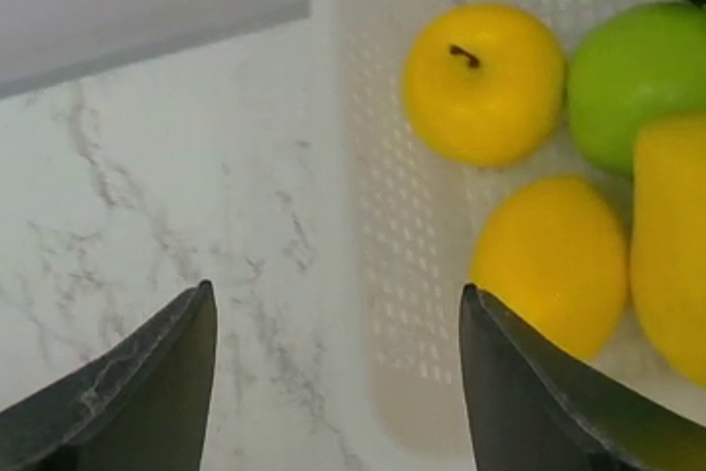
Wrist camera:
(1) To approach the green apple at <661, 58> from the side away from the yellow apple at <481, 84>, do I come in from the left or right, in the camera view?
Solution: right
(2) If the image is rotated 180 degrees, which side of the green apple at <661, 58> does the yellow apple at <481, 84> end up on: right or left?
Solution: right
